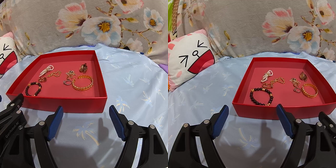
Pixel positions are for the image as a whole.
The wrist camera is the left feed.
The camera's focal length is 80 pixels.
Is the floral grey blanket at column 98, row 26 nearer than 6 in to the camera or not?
No
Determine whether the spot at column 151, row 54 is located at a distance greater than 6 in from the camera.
Yes
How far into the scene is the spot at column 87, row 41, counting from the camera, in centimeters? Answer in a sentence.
The range from the camera to the spot at column 87, row 41 is 41.3 cm.
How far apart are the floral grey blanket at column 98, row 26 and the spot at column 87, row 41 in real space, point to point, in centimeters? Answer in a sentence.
The distance of the floral grey blanket at column 98, row 26 from the spot at column 87, row 41 is about 11.3 cm.
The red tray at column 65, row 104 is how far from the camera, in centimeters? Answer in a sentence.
Looking through the camera, the red tray at column 65, row 104 is about 13.2 cm away.
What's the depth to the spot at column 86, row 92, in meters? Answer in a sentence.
The camera sees the spot at column 86, row 92 at a depth of 0.195 m.
